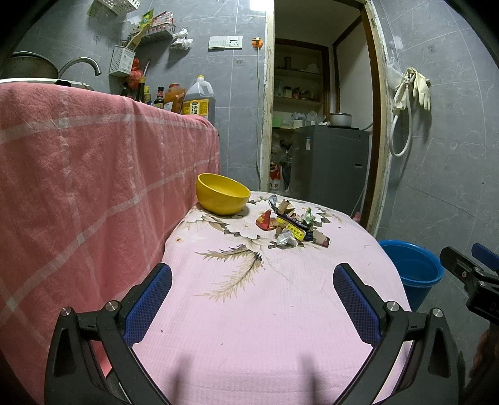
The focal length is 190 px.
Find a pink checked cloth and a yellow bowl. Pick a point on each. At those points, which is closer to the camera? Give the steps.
Pink checked cloth: pixel (99, 172), depth ≈ 14.6 cm
Yellow bowl: pixel (220, 194), depth ≈ 40.5 cm
Compare the depths: 14.6 < 40.5
Closer to the camera: pink checked cloth
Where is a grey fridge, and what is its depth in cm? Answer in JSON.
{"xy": [330, 158], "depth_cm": 123.2}
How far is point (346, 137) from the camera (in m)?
1.189
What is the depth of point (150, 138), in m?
0.241
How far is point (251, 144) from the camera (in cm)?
87.0
